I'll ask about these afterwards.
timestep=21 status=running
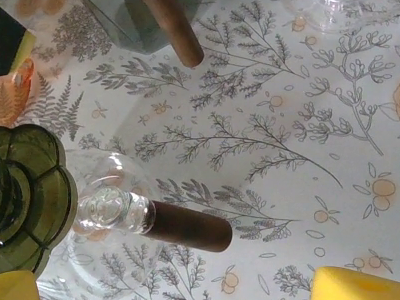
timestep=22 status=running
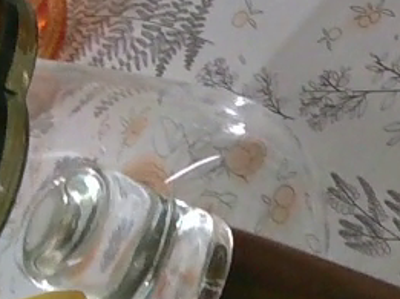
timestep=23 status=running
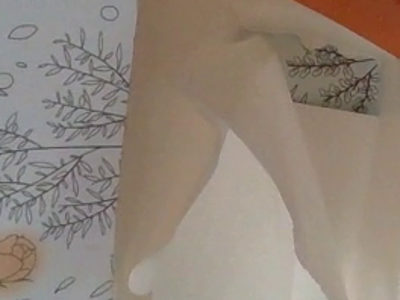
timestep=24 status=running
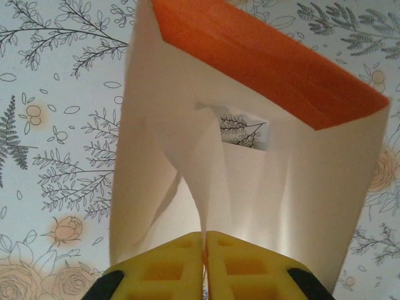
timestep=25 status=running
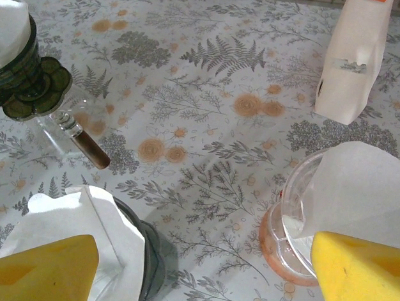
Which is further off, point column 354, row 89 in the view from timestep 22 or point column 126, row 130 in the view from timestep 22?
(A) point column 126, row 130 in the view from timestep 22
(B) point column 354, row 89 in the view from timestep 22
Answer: (A) point column 126, row 130 in the view from timestep 22
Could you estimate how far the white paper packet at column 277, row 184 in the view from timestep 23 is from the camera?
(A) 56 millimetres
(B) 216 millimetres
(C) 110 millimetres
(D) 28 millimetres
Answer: (B) 216 millimetres
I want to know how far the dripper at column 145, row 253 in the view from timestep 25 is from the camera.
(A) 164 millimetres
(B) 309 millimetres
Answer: (A) 164 millimetres
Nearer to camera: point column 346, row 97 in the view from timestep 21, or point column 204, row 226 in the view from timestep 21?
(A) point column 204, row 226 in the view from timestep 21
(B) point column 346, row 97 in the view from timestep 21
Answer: (A) point column 204, row 226 in the view from timestep 21
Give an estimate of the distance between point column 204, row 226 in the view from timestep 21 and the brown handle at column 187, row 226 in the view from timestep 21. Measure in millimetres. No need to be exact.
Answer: 13 millimetres
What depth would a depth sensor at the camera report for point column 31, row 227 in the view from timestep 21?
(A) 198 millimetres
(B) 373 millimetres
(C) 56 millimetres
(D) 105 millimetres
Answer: (A) 198 millimetres
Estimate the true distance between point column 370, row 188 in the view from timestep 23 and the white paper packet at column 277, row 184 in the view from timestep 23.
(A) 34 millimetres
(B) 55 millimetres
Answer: (A) 34 millimetres
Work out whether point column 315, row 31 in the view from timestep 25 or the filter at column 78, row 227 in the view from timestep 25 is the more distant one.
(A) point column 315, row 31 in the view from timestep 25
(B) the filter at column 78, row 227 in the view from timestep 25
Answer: (A) point column 315, row 31 in the view from timestep 25
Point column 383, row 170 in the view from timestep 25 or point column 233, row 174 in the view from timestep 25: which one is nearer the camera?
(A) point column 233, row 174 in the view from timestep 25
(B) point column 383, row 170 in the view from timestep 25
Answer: (B) point column 383, row 170 in the view from timestep 25
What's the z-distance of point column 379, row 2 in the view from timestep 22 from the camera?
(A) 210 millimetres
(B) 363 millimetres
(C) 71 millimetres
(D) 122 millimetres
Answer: (A) 210 millimetres
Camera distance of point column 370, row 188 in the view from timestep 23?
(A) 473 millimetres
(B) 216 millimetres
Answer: (B) 216 millimetres
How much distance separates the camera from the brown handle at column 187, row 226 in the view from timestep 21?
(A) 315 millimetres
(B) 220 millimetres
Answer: (B) 220 millimetres
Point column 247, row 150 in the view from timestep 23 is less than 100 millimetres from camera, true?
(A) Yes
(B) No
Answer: (B) No
